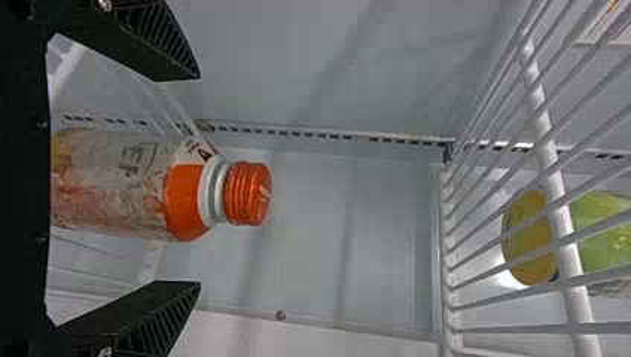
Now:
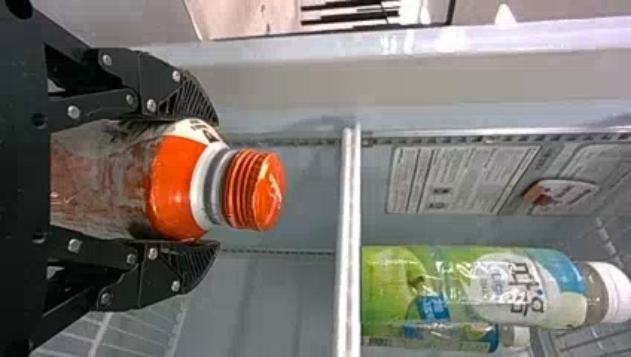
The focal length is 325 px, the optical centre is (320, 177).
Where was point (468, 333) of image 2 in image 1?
out of view
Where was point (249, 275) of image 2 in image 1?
[270, 171]
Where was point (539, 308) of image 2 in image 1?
out of view
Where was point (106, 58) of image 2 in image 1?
moved
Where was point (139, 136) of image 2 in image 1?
moved
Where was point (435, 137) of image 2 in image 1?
out of view
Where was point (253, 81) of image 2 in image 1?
out of view
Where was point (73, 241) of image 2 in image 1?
on the gripper
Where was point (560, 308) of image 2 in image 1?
out of view
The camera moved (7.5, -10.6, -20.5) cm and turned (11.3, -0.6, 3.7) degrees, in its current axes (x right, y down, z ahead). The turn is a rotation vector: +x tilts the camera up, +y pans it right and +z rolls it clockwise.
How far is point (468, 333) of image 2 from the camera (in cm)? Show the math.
In image 1: out of view, so can't triangulate
Estimated depth ≈ 33.2 cm
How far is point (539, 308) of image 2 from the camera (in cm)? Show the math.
In image 1: out of view, so can't triangulate
Estimated depth ≈ 20.2 cm
